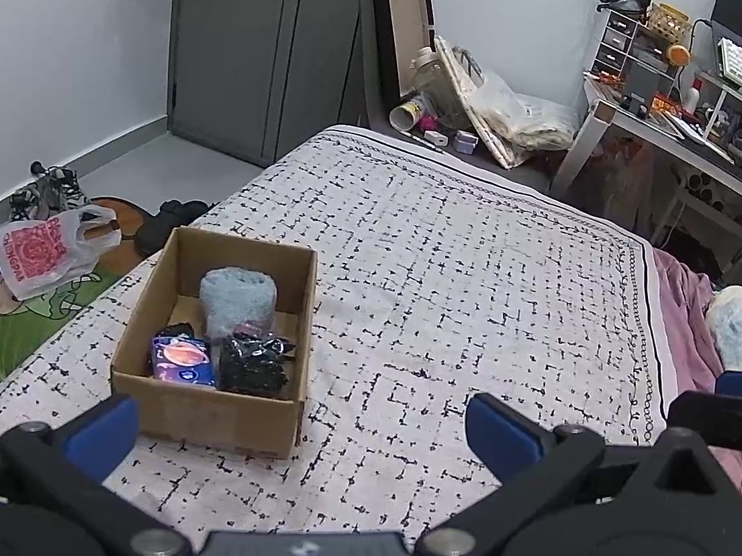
### Stitching this image onto the right end of a panorama, would the brown cardboard box near column 203, row 408 sit nearer the stitch line than the far edge?
yes

### For someone facing the lens head-on, which arm, right or left, could reach the fluffy light-blue roll without crossing their body?
right

